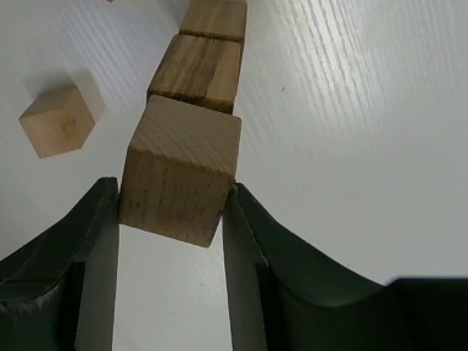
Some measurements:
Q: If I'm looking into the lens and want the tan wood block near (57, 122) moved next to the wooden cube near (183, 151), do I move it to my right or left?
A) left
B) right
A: A) left
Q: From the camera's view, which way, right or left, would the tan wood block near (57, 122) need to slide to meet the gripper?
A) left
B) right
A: B) right
